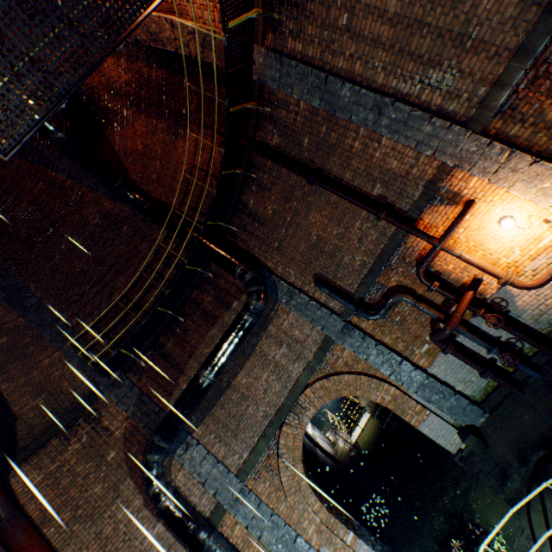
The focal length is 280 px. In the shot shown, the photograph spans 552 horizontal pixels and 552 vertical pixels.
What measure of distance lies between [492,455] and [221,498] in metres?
6.94

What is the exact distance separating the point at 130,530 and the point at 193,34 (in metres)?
12.3

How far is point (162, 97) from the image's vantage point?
833 cm

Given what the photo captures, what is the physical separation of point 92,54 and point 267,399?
8.82 metres

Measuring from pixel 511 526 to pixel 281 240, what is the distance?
8332 millimetres

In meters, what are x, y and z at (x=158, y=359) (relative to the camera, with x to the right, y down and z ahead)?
(-3.97, 2.80, 9.30)

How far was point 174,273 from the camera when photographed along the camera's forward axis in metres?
10.1

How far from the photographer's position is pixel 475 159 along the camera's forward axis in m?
5.29

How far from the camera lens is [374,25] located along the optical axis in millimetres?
4941

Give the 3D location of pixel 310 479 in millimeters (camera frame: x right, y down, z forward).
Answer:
(1049, 6126, 8289)

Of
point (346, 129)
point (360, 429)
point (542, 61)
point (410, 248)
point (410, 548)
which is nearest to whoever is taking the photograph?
point (542, 61)

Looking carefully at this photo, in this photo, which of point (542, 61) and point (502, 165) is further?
point (502, 165)

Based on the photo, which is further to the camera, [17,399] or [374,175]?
[17,399]

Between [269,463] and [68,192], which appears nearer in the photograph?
[269,463]

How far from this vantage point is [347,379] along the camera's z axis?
326 inches

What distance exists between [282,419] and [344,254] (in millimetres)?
5300

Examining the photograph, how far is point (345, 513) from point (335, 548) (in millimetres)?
1108

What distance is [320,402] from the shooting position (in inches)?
334

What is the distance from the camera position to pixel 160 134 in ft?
29.5

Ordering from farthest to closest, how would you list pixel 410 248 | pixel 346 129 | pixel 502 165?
pixel 410 248
pixel 346 129
pixel 502 165

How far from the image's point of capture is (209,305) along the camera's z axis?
970 centimetres

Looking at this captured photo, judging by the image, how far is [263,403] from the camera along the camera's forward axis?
8656 mm

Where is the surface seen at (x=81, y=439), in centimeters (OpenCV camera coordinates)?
(-551, 463, 781)
